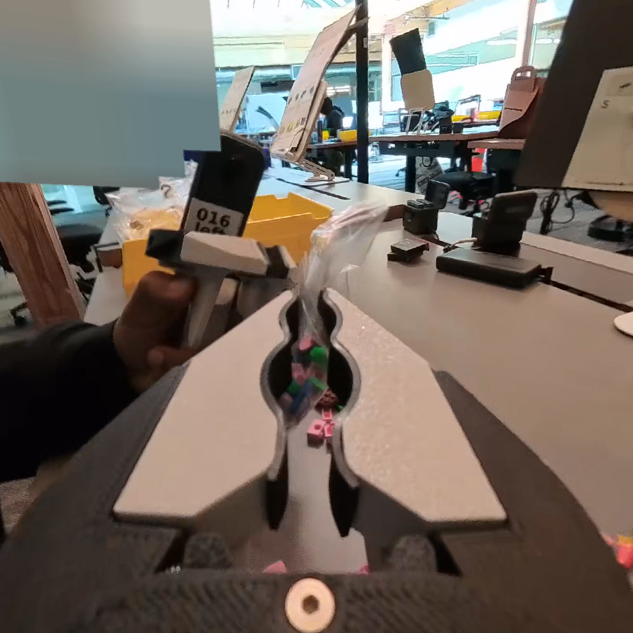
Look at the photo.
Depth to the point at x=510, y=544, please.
The distance from the camera to the point at x=510, y=544 is 6.0 centimeters.

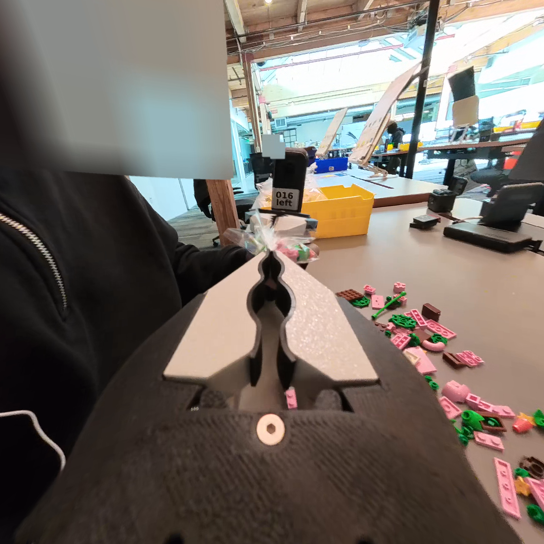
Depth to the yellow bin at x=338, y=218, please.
The distance from the camera to the yellow bin at x=338, y=218 is 57.2 centimeters.

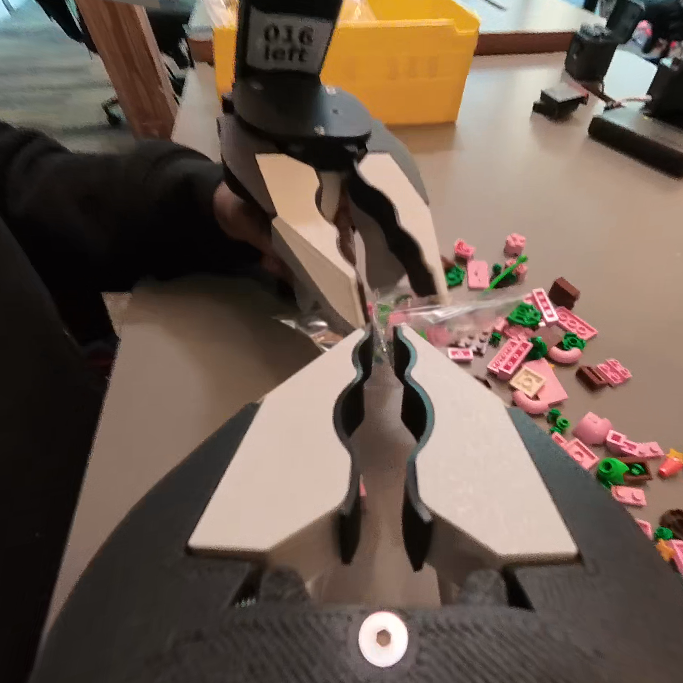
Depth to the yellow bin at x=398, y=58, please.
The distance from the camera to the yellow bin at x=398, y=58 is 45.2 centimeters.

